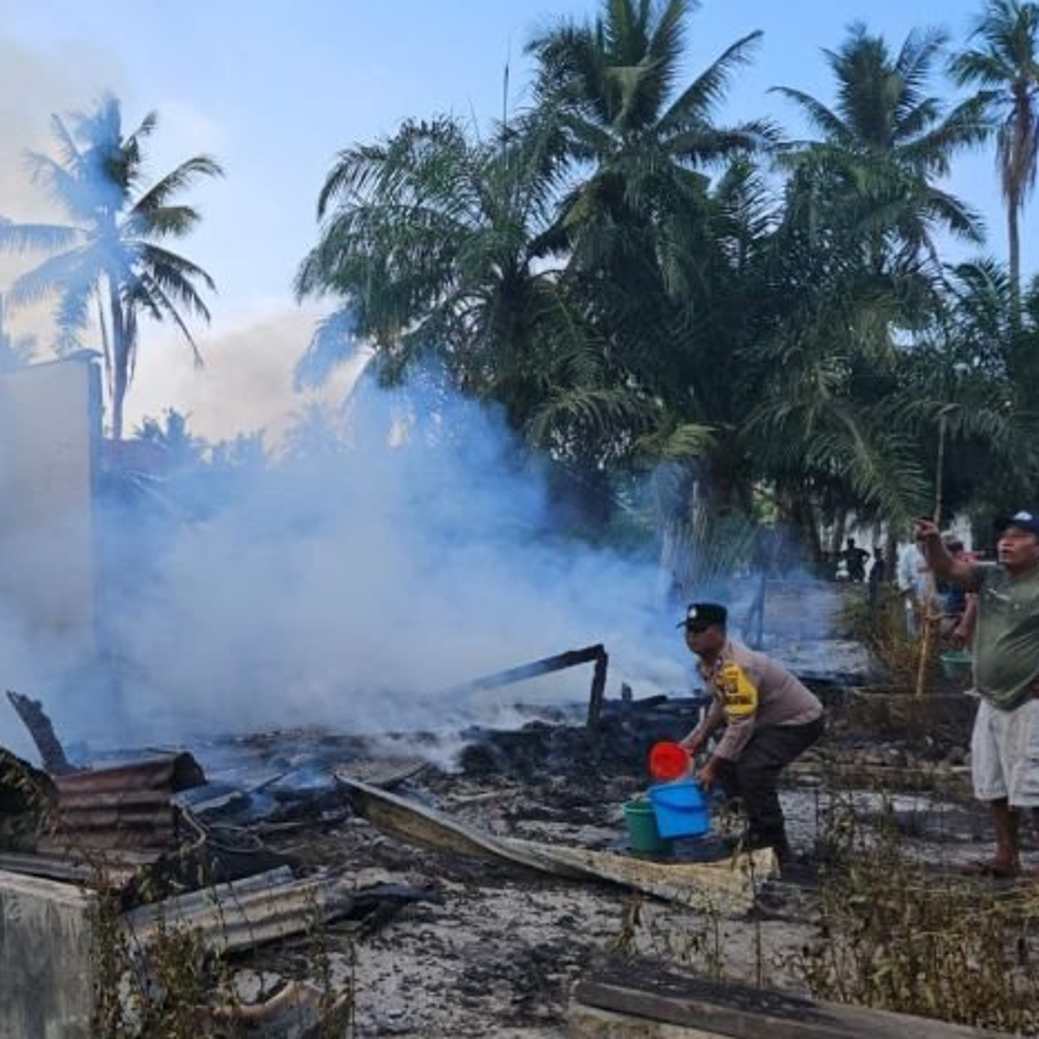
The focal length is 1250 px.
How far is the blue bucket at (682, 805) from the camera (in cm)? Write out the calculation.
Endpoints: (674, 780), (686, 839)
Physical size ≈ 28.7 cm
Size in pixels = √((686 - 674)² + (839 - 780)²) = 60 px
Depth = focal length × physical size / size in pixels = 1250 × 28.7 / 60 = 597.9 cm
